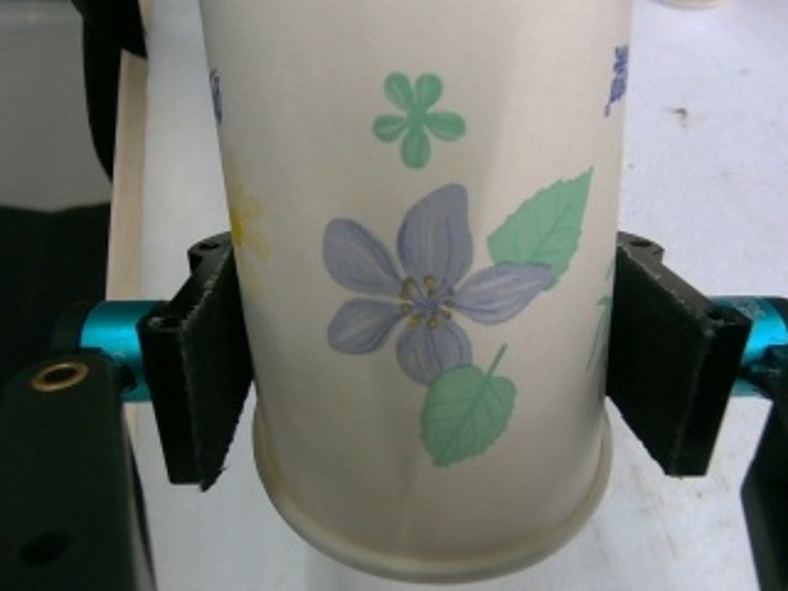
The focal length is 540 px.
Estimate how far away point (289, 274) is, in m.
0.077
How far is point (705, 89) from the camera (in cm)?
27.8
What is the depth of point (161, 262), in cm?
20.6
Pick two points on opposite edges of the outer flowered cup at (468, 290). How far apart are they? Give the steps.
Actual size ≈ 5.8 cm
Edges: (242, 290), (609, 290)
Size in the image = 609 − 242 = 367 px
